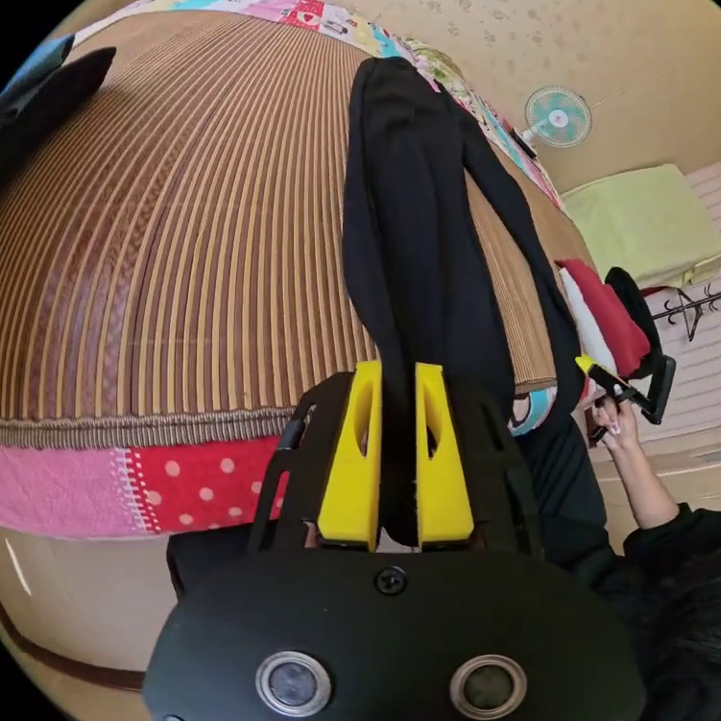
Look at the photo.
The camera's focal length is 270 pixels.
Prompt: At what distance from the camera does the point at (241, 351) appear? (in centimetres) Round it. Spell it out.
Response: fourteen centimetres

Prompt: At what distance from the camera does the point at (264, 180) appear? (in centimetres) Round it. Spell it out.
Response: eighteen centimetres

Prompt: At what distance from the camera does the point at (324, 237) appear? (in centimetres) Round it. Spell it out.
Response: twenty centimetres

